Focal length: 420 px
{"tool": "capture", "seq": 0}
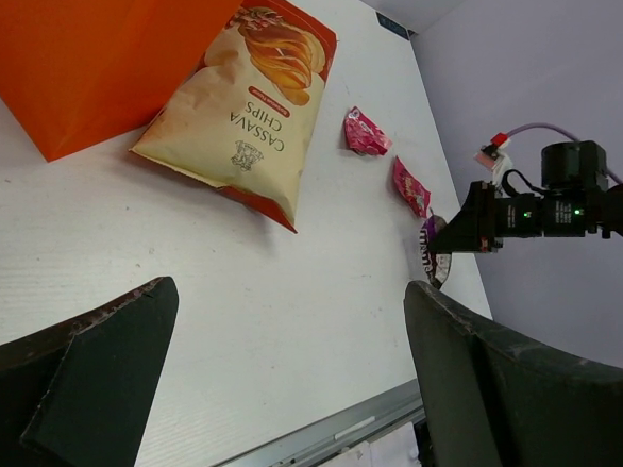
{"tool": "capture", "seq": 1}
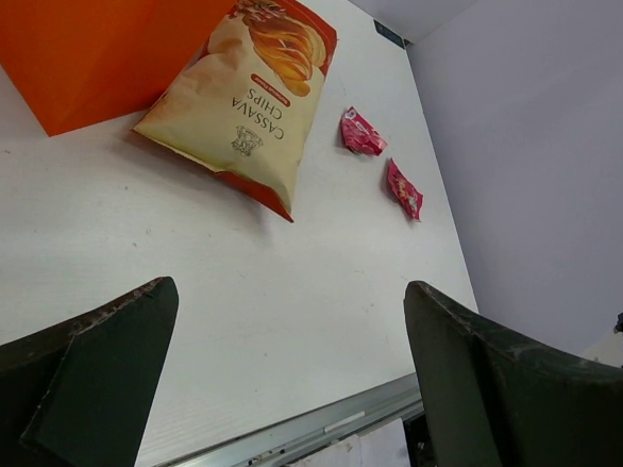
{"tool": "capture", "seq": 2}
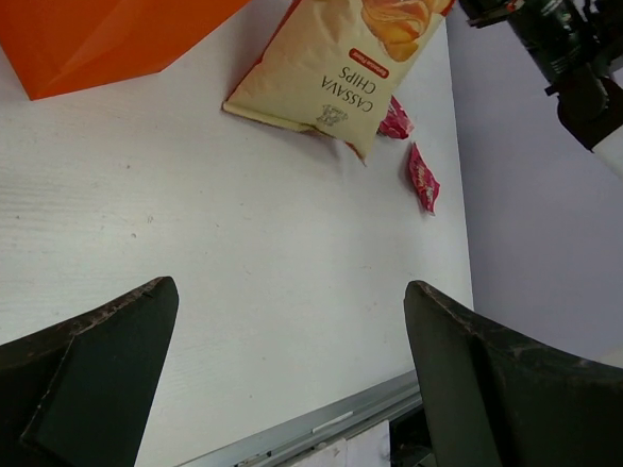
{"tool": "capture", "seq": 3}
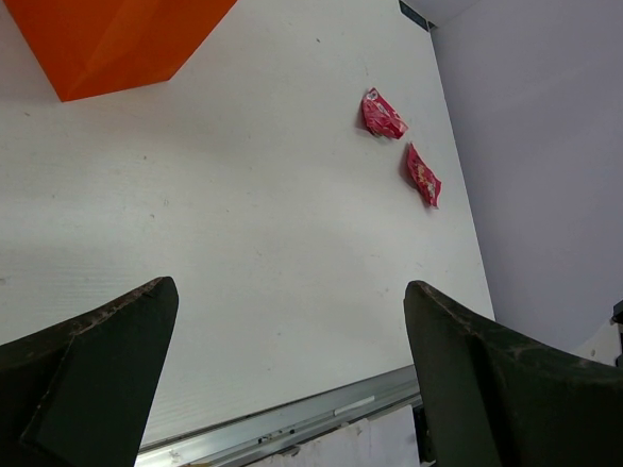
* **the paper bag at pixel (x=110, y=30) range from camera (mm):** 276
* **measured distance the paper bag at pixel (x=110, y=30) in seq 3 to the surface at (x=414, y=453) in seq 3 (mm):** 564
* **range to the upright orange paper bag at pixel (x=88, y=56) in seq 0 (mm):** 252
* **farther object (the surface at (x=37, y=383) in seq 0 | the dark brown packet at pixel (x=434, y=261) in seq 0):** dark brown packet at pixel (x=434, y=261) in seq 0
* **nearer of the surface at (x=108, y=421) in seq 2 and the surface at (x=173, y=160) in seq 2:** surface at (x=108, y=421) in seq 2
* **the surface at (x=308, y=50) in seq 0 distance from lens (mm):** 468
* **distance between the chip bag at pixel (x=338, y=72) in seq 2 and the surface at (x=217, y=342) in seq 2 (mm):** 273
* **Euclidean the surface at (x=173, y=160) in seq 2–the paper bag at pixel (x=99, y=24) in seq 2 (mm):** 158
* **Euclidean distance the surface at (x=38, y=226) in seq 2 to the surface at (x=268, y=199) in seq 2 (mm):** 217
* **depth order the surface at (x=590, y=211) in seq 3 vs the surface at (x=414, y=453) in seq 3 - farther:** surface at (x=590, y=211) in seq 3
